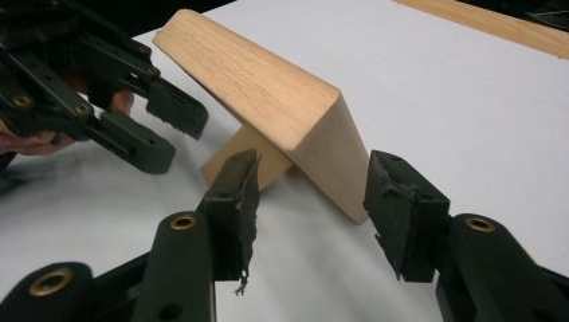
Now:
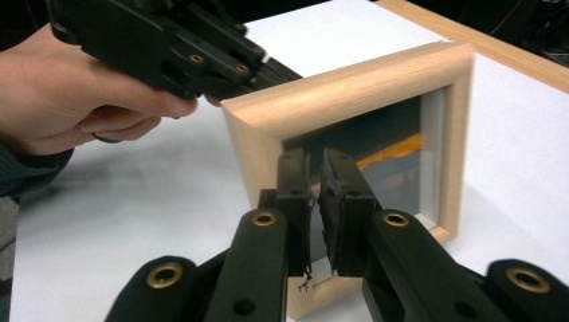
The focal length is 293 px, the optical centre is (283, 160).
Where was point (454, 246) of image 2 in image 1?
hidden
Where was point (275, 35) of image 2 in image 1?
[233, 19]
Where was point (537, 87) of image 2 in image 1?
[477, 37]
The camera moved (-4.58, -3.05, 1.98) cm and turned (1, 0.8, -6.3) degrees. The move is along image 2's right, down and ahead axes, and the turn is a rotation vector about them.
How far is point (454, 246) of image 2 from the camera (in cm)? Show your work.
In image 1: hidden, so can't triangulate
Depth ≈ 19.5 cm
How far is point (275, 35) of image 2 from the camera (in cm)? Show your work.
In image 1: (233, 19)
Lens distortion: small
Corrected for the turn = (233, 19) rotated by (-1, -0.8, 6.3) degrees = (245, 20)
Parallax in x = 245 - 275 = -30 px
Pixels from centre = 245 - 283 = -38 px
Depth = (focal length · move right - pixels from centre · move ahead) / parallax = (293 · (-4.58) - (-38) · 1.98) / (-30) = (-1341.94 - (-75.24)) / (-30) = -1266.7 / (-30) = 42.2 cm
